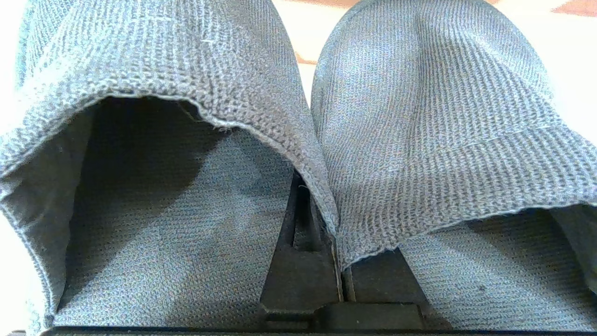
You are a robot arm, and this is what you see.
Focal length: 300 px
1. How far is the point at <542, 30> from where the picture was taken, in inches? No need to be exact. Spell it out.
Nineteen inches.
